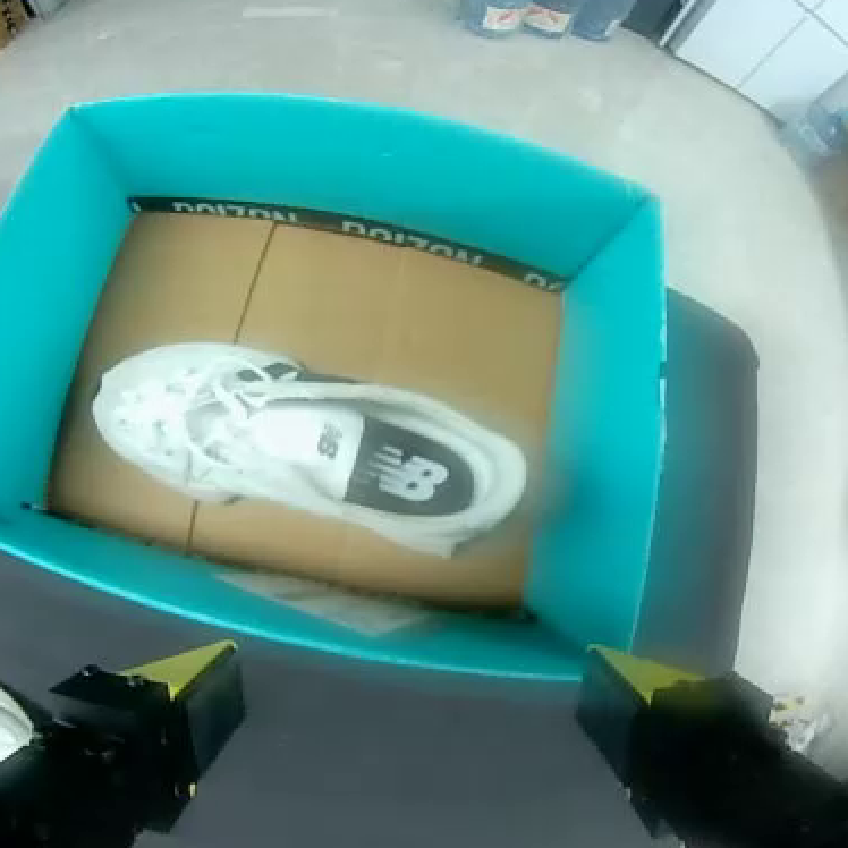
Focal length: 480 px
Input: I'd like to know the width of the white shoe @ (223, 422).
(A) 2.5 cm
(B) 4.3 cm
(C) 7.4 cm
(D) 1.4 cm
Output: (C) 7.4 cm
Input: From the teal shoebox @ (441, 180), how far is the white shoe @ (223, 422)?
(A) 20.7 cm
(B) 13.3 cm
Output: (A) 20.7 cm
